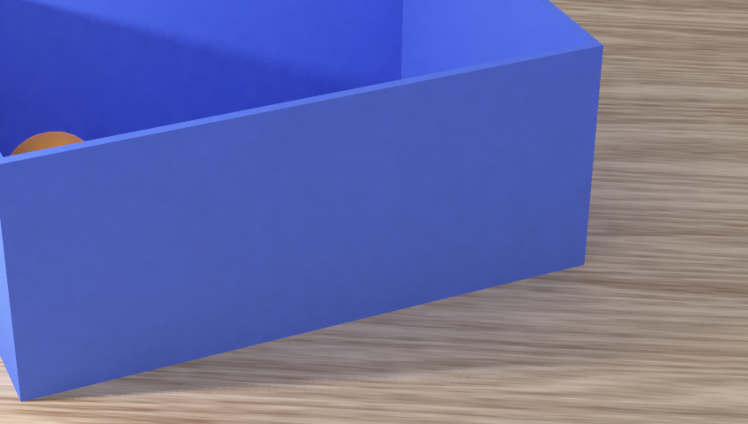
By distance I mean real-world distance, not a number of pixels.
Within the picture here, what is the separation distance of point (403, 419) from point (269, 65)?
409mm

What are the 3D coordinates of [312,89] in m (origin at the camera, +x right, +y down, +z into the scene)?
(-0.049, -0.098, 1.462)

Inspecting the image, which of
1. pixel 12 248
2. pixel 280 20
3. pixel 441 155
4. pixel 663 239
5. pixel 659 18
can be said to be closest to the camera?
pixel 12 248

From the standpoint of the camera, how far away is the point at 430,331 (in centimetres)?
120.0

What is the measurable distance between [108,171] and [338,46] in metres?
0.413

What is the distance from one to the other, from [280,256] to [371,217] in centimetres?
6.5

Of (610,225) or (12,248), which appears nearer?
(12,248)

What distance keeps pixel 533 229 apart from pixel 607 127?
0.758 ft

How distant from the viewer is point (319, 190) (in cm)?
114.5

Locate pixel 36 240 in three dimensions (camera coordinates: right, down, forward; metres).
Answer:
(-0.200, 0.017, 1.078)

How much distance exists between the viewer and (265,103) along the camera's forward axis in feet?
4.758

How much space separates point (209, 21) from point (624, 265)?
372 millimetres

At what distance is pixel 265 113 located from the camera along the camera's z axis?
3.609 feet

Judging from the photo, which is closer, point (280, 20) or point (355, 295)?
point (355, 295)

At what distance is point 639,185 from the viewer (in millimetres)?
1362

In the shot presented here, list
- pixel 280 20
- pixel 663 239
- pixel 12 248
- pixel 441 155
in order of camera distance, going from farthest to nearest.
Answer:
pixel 280 20 > pixel 663 239 > pixel 441 155 > pixel 12 248

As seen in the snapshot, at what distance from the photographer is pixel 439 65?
1.415 m

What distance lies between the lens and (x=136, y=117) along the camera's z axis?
1408mm

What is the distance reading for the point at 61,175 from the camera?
1.063 meters

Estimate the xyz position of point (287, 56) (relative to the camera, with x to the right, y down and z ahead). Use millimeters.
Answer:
(-68, -123, 1437)

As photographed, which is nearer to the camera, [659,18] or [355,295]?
[355,295]

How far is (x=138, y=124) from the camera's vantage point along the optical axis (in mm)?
1412

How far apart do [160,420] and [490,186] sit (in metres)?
0.266
